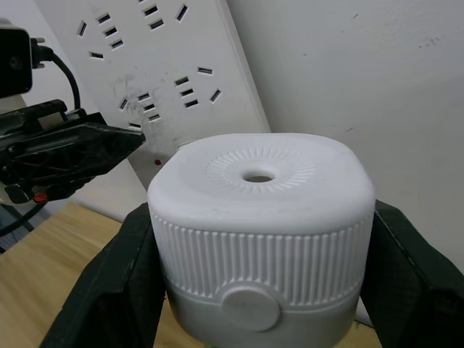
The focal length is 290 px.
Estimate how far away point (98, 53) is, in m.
0.158
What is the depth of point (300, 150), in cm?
9.1
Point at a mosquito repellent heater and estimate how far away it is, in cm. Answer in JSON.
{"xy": [262, 232], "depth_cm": 5.8}
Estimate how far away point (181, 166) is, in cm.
8.4
